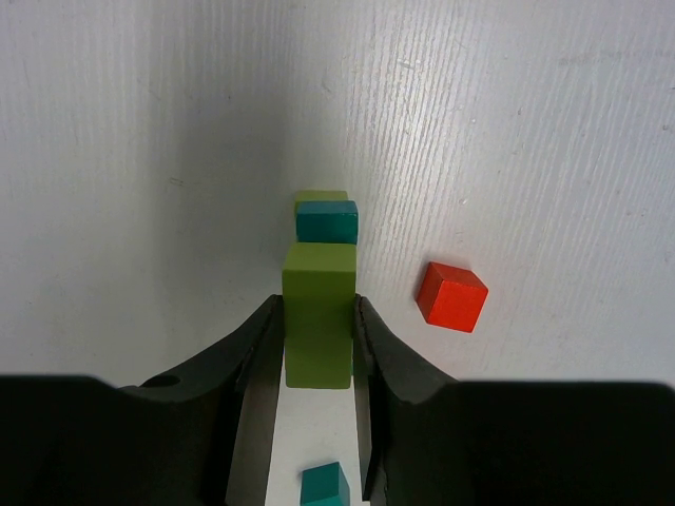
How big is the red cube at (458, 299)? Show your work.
Actual span ≈ 3.3 cm
Edges: (420, 287), (481, 307)
Span in the image = √((481 − 420)² + (307 − 287)²) = 64 px
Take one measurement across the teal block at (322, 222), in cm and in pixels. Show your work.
Actual span ≈ 2.4 cm
Edges: (296, 222), (358, 222)
Span in the image = 358 − 296 = 62 px
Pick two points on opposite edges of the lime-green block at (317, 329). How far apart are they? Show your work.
Actual span ≈ 5.3 cm
Edges: (316, 386), (320, 243)
Span in the image = √((320 − 316)² + (386 − 243)²) = 143 px
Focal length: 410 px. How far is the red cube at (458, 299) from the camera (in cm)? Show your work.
Distance from the camera = focal length × actual span ÷ span in the image = 410 × 3.3 ÷ 64 = 21.1 cm
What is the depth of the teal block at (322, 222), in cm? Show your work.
Distance from the camera = focal length × actual span ÷ span in the image = 410 × 2.4 ÷ 62 = 15.9 cm
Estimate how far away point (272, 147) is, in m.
0.20
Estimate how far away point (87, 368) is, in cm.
24.0
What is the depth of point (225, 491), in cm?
7.3
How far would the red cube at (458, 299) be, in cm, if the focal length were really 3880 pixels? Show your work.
Distance from the camera = focal length × actual span ÷ span in the image = 3880 × 3.3 ÷ 64 = 200.1 cm
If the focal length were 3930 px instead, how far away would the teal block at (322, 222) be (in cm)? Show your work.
Distance from the camera = focal length × actual span ÷ span in the image = 3930 × 2.4 ÷ 62 = 152.1 cm
